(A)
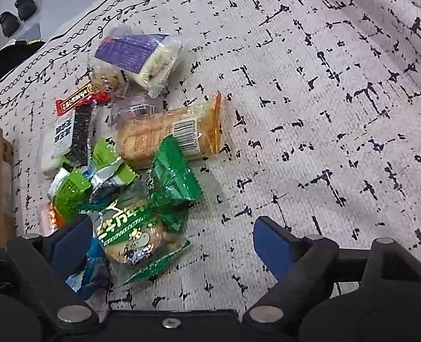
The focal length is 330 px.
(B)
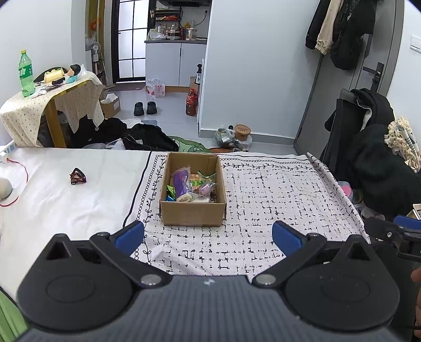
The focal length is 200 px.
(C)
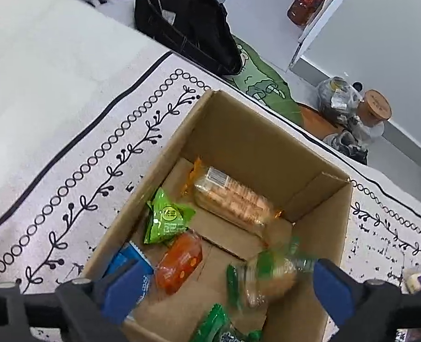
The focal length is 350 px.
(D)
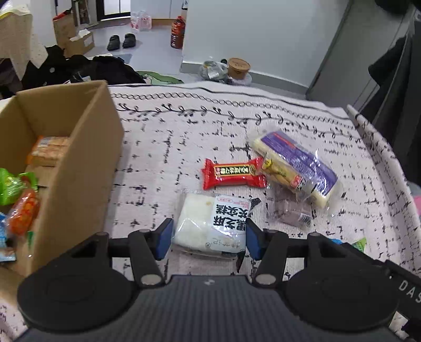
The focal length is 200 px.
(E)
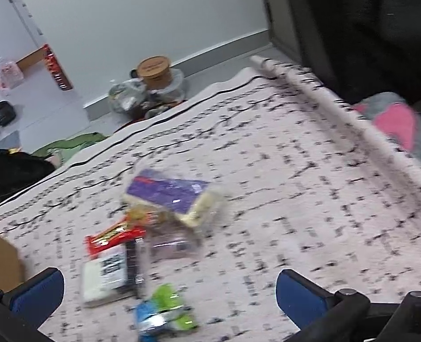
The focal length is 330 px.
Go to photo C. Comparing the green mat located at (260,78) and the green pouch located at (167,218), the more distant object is the green mat.
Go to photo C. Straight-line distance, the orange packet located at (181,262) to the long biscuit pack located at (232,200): 8 cm.
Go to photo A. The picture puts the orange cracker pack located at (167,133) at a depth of 23 cm.
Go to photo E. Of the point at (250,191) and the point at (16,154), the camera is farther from the point at (16,154).
